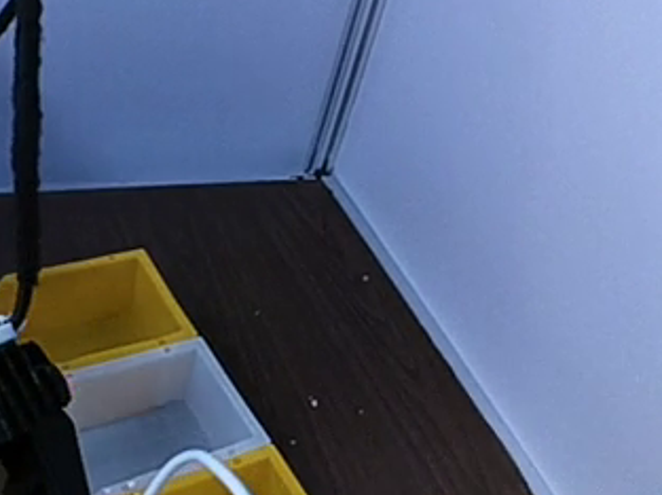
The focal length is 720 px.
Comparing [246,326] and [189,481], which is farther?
[246,326]

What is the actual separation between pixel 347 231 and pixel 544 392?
0.344m

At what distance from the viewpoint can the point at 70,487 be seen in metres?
0.252

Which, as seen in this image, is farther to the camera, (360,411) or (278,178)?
(278,178)

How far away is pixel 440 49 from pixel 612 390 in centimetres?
42.5

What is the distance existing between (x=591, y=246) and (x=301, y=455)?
0.329m

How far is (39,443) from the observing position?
0.248 metres

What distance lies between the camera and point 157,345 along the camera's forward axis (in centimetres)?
59.0

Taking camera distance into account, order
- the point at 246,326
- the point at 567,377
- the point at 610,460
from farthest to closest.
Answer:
the point at 246,326 > the point at 567,377 > the point at 610,460

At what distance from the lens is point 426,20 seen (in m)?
0.826

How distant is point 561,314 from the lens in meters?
0.680

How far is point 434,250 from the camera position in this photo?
2.785ft

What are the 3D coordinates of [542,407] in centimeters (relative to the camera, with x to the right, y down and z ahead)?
(21.8, 16.3, 70.5)

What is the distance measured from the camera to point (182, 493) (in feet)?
1.655

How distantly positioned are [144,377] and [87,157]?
1.321 feet

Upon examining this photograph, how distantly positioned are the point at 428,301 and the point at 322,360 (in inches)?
7.20

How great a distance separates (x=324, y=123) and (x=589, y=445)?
581mm

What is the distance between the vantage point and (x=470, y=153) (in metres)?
0.779

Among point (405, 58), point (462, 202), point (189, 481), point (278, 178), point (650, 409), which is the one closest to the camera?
point (189, 481)

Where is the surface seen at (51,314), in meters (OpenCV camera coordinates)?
(-0.262, 0.065, 0.642)

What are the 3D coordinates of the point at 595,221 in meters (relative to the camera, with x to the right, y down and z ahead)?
(0.245, -0.022, 0.636)

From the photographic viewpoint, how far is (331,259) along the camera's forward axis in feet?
2.877

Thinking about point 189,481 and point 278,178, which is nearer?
point 189,481
